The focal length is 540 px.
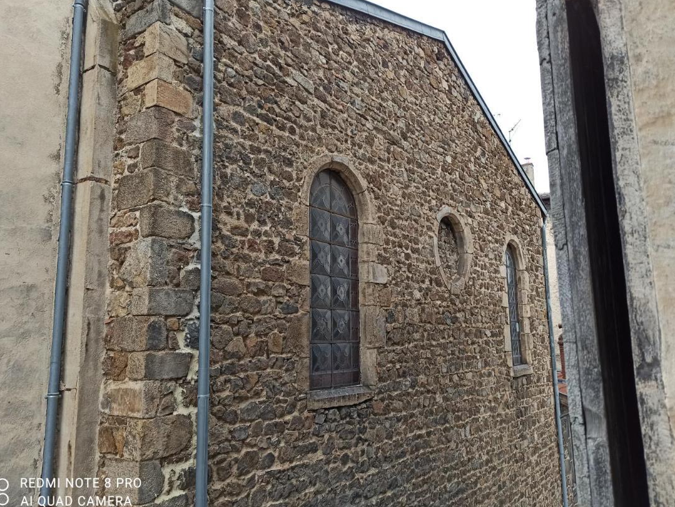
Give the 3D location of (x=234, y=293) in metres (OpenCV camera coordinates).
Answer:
(-0.76, 0.30, 3.97)

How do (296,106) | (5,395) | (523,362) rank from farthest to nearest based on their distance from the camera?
1. (523,362)
2. (296,106)
3. (5,395)

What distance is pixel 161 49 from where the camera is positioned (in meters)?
3.72

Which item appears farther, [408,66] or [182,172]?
[408,66]

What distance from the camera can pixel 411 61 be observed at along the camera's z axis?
679 cm

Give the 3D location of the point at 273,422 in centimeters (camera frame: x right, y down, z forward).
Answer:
(-49, 130, 415)

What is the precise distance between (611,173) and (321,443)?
3448 millimetres

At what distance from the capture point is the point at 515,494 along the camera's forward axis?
25.8ft

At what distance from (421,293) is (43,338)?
13.0 feet

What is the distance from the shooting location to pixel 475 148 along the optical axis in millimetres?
8099

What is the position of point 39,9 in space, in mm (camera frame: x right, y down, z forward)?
(-2107, -1725, 3773)

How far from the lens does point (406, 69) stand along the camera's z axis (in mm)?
6663

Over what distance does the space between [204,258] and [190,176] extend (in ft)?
1.97

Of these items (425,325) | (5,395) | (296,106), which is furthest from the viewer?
(425,325)

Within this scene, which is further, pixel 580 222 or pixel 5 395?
pixel 5 395

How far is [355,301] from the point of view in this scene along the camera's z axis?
5.37 metres

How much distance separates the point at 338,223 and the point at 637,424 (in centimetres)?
372

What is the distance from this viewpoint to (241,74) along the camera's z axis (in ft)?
14.0

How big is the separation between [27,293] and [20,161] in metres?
0.88

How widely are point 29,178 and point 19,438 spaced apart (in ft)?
5.53

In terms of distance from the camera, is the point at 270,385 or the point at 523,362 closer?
the point at 270,385

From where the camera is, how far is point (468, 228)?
7.49 m

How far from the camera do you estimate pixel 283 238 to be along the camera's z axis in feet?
14.6
